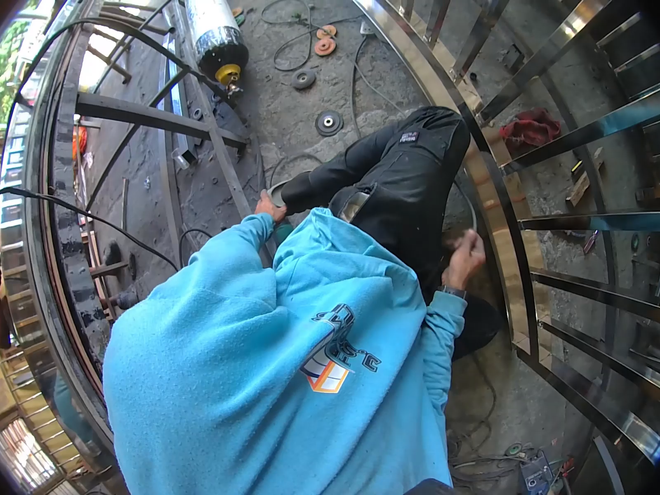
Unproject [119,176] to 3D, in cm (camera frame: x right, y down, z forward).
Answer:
(-139.2, -47.5, 119.9)

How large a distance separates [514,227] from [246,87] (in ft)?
3.548

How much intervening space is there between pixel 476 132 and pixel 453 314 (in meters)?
0.406

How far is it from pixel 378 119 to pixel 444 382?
2.501 ft

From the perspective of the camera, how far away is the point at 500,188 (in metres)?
0.460

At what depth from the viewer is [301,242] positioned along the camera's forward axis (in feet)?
1.365

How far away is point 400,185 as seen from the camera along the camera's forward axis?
0.424m

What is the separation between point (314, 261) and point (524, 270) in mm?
502

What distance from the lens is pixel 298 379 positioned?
0.477 feet

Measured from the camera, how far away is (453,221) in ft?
2.381

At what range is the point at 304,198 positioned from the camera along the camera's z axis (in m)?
0.628

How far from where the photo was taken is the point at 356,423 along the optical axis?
0.138 m

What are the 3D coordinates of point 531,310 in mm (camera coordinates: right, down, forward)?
(496, 153, 464)

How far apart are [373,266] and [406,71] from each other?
0.706 meters

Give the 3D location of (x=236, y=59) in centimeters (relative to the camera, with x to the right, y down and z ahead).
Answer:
(-36.3, -73.8, 74.5)

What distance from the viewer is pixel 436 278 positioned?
48.8 centimetres

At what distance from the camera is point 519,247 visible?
46.5cm

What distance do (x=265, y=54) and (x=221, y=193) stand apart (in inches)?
25.11
